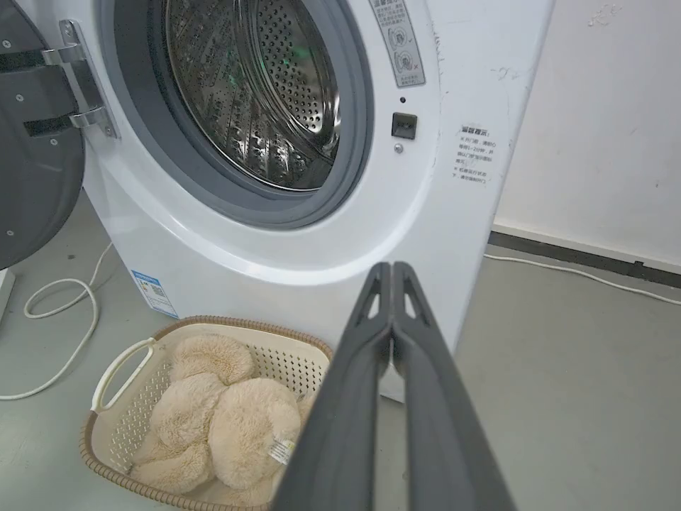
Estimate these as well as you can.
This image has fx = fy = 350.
Figure out whether the spot at pixel (x=581, y=149) or the spot at pixel (x=67, y=458) is nearer the camera.
the spot at pixel (x=67, y=458)
Figure out whether the spot at pixel (x=308, y=392) or the spot at pixel (x=14, y=161) is nearer the camera.
the spot at pixel (x=14, y=161)
how far away is the spot at pixel (x=120, y=30) from the camera in this shot
404 mm
Please report the distance between the lens and the spot at pixel (x=302, y=162).
492 mm
Find the depth of the spot at pixel (x=315, y=140).
464 mm
Straight-line distance, the spot at pixel (x=315, y=140) to the spot at pixel (x=302, y=162)?
41 mm
